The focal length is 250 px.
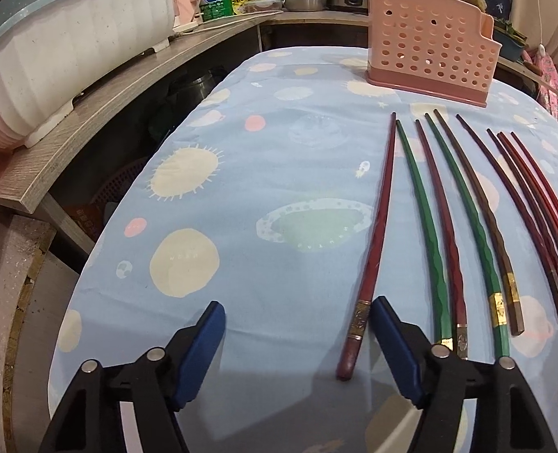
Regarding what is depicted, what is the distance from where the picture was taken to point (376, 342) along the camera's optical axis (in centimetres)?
10.6

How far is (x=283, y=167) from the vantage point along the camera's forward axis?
186mm

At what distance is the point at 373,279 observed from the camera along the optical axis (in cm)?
12.3

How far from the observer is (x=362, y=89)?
0.863 ft

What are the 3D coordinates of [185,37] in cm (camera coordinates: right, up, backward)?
(-21.4, 41.6, -41.2)

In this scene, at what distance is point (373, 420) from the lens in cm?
8.3

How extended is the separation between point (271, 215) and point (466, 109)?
288 millimetres

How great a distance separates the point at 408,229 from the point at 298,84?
23.7 centimetres

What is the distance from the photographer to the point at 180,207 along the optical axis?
175 millimetres

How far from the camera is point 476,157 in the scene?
174mm

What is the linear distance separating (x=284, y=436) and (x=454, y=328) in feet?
0.327

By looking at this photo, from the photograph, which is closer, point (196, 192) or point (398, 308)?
point (398, 308)

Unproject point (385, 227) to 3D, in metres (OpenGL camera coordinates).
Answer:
(0.064, 0.000, -0.143)

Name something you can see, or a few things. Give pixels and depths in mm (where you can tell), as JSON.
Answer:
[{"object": "pink perforated utensil holder", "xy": [431, 68], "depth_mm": 228}, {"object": "blue patterned tablecloth", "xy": [295, 166], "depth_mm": 185}, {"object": "wooden shelf", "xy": [90, 105]}, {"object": "white ribbed tub", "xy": [61, 47]}]

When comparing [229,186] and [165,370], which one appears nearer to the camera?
[165,370]

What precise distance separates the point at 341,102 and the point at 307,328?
230mm

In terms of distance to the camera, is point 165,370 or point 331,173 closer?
point 165,370

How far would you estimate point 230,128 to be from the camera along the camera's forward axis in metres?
0.230
